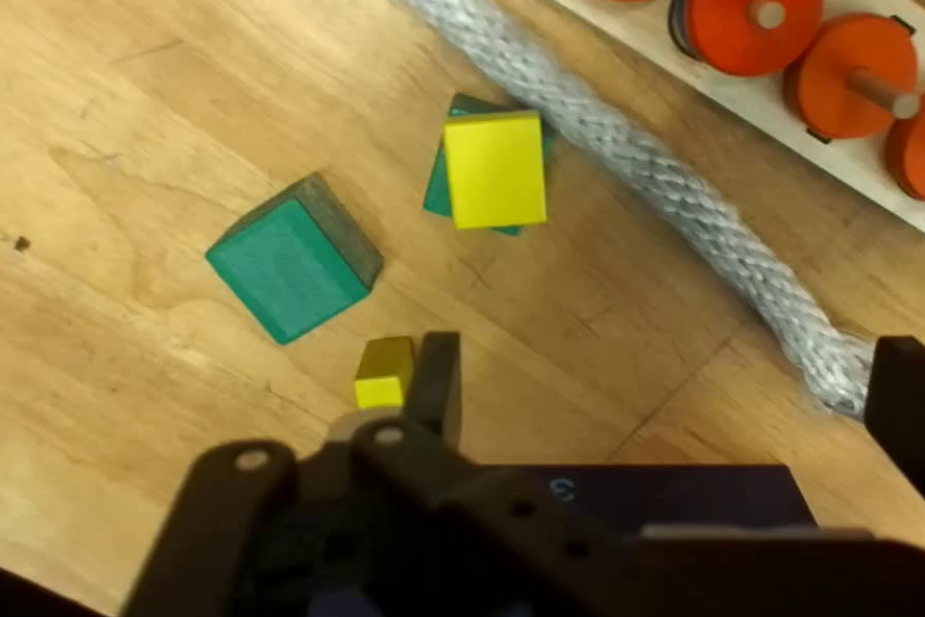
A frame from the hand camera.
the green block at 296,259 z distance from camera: 0.215 m.
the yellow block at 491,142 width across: 0.026 m.
